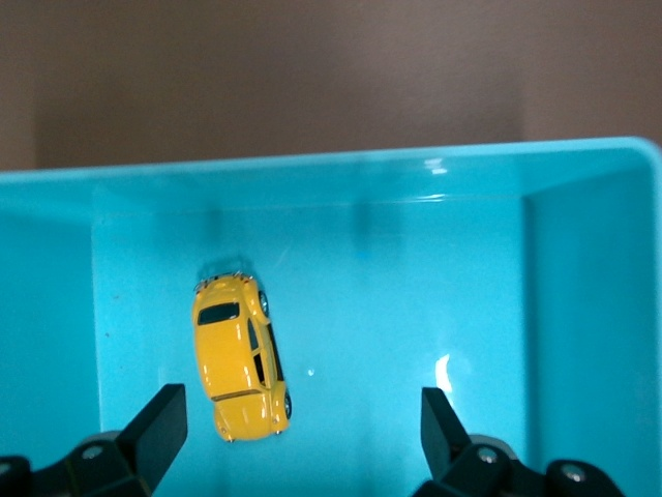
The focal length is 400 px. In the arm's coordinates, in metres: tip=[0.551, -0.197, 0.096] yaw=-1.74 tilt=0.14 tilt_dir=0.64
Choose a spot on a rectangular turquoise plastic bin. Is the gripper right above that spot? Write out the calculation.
Rectangular turquoise plastic bin: pixel (488, 273)
Where the gripper would land: (330, 337)
Error right in the image ~ 0.102 m
Error up in the image ~ 0.042 m
Image right, in the arm's axes = (cos(yaw), sin(yaw)) = (cos(-1.74), sin(-1.74)) = (-0.168, -0.986)
Image up, in the arm's axes = (-sin(yaw), cos(yaw)) = (0.986, -0.168)
Move = error right * image right + error up * image up = 0.102 * (-0.168, -0.986) + 0.042 * (0.986, -0.168) = (0.024, -0.108) m
Goal = tip + move = (0.551, -0.197) + (0.024, -0.108) = (0.575, -0.305) m
Distance to move = sqrt(0.024**2 + (-0.108)**2) = 0.111 m
Lined up (within 0.02 m)? 0.111 >= 0.02, so no
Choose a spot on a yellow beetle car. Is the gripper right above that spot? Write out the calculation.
Yellow beetle car: pixel (240, 370)
Where the gripper would land: (330, 337)
Error right in the image ~ -0.048 m
Error up in the image ~ -0.009 m
Image right, in the arm's axes = (cos(yaw), sin(yaw)) = (cos(-1.74), sin(-1.74)) = (-0.168, -0.986)
Image up, in the arm's axes = (-sin(yaw), cos(yaw)) = (0.986, -0.168)
Move = error right * image right + error up * image up = -0.048 * (-0.168, -0.986) + (-0.009) * (0.986, -0.168) = (-0.001, 0.049) m
Goal = tip + move = (0.551, -0.197) + (-0.001, 0.049) = (0.550, -0.148) m
Distance to move = sqrt((-0.001)**2 + 0.049**2) = 0.049 m
Lined up (within 0.02 m)? 0.049 >= 0.02, so no
